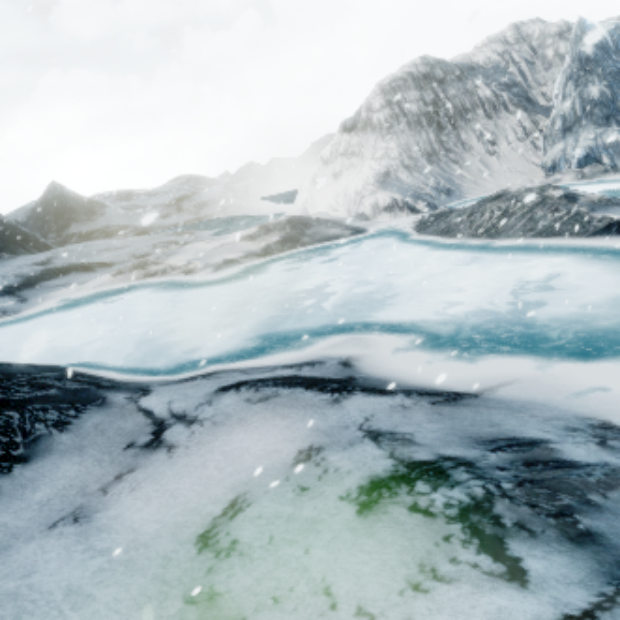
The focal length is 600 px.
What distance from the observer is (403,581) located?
10.3ft

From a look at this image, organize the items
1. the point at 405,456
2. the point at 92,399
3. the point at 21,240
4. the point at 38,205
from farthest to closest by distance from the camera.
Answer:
1. the point at 38,205
2. the point at 21,240
3. the point at 92,399
4. the point at 405,456

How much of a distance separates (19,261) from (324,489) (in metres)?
27.2

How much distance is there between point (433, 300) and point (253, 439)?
644 centimetres

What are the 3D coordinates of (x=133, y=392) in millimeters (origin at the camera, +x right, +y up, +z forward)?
(-2249, -1060, 7291)

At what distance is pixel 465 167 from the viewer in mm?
23799

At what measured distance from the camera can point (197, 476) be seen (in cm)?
486

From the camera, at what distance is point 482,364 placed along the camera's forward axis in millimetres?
7251

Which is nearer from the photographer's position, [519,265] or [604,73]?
[519,265]

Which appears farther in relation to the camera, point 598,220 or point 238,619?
point 598,220

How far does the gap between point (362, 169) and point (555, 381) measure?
18.0m

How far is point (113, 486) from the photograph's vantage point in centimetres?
503

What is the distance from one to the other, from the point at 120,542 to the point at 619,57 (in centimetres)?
2665

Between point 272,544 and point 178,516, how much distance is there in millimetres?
969

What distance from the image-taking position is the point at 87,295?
1662cm

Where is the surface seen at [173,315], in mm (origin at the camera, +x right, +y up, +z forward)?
(-3164, -171, 13407)

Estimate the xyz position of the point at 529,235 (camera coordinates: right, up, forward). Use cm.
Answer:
(442, 145, 1347)

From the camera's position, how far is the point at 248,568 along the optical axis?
3.51 metres

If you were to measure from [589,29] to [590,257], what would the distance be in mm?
17506

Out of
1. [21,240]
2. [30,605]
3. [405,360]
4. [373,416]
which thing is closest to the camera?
[30,605]

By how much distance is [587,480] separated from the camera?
4.13 metres

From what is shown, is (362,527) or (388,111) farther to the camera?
(388,111)

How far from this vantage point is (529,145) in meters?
24.6
